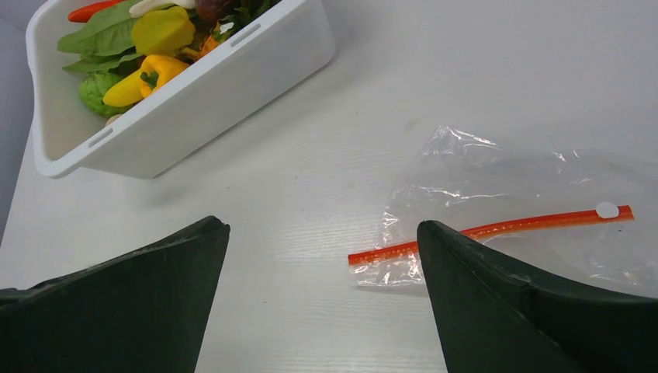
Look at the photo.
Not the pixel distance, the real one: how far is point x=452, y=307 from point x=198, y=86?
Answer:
They're about 14.5 inches apart.
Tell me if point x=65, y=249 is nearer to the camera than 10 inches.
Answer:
no
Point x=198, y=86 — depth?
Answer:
Roughly 15.2 inches from the viewpoint.
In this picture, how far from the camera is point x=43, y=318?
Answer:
Approximately 2.1 inches.
